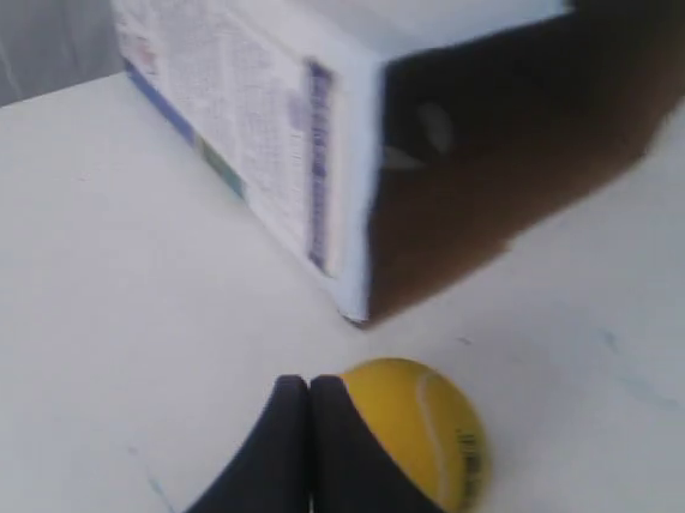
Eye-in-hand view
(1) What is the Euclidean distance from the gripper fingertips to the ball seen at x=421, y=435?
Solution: About 7.4 cm
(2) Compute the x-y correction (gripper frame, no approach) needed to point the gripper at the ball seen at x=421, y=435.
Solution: Right: 3.6 cm and down: 4.1 cm
